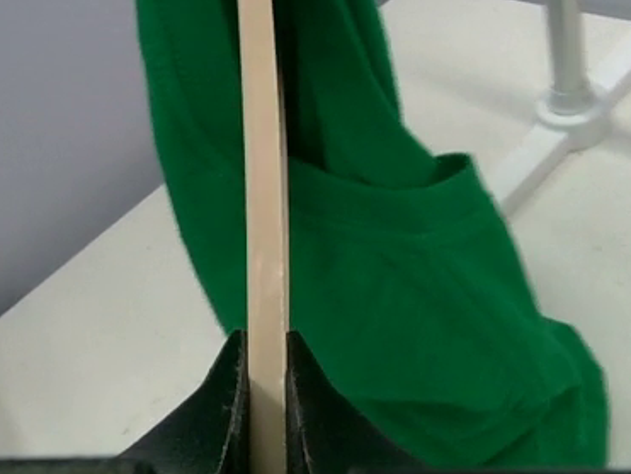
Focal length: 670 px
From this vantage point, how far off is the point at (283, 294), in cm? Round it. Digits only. 12
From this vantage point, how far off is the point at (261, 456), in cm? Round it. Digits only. 11
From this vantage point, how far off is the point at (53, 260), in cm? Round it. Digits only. 77
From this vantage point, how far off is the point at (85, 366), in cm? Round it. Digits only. 60
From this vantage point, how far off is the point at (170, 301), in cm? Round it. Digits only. 62
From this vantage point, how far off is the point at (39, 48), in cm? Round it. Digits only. 67
